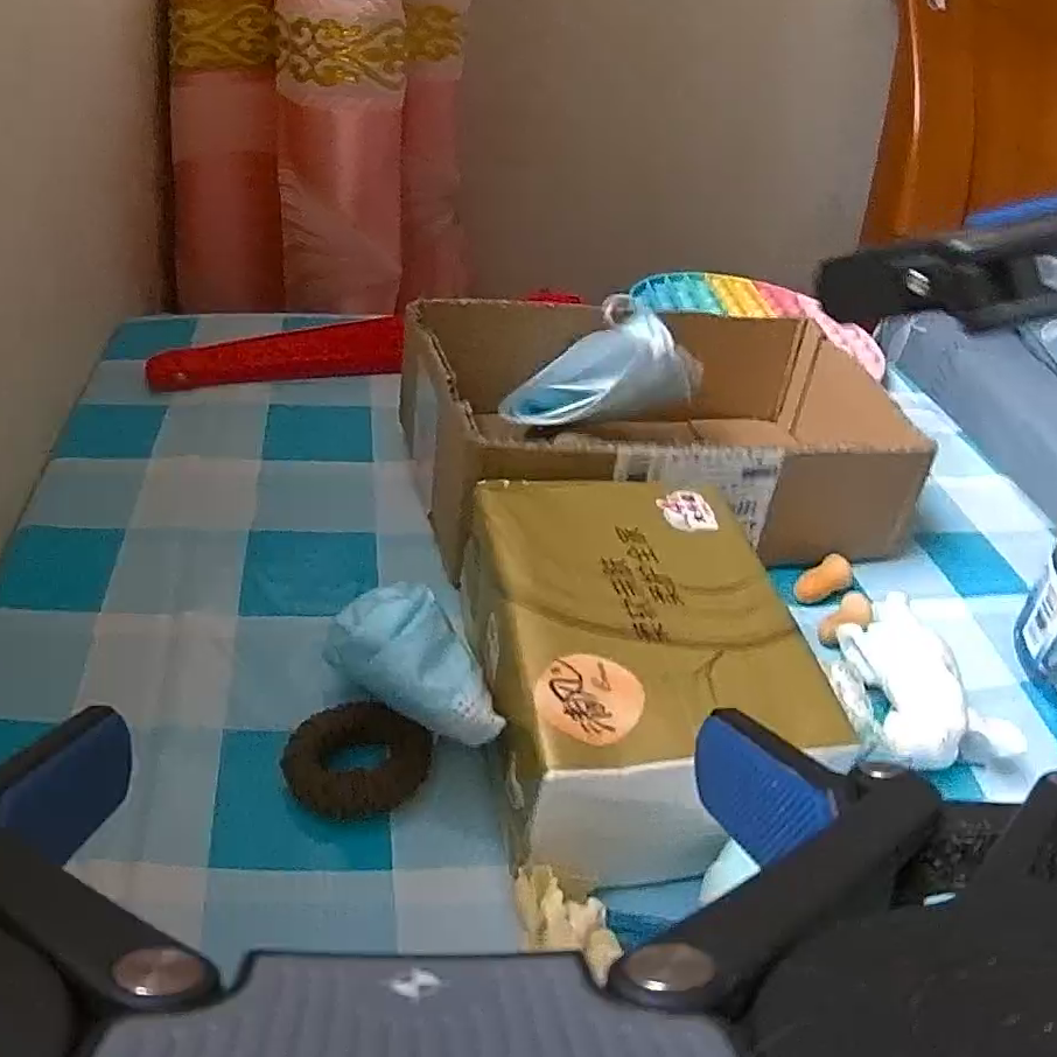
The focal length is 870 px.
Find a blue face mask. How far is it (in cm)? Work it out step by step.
Position in the image: (394, 639)
Endpoints: (350, 604), (503, 721)
Size in pixels = √((503 - 350)² + (721 - 604)²) = 193 px
True size ≈ 5.5 cm
Depth = focal length × true size / size in pixels = 870 × 5.5 / 193 = 24.8 cm
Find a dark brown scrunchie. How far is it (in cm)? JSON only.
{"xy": [329, 792], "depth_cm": 25.4}
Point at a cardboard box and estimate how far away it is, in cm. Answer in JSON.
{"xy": [803, 487], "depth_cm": 34.2}
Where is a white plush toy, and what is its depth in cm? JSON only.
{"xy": [932, 728], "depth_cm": 25.6}
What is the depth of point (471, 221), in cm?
119.7
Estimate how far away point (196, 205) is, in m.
0.65
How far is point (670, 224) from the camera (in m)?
1.21
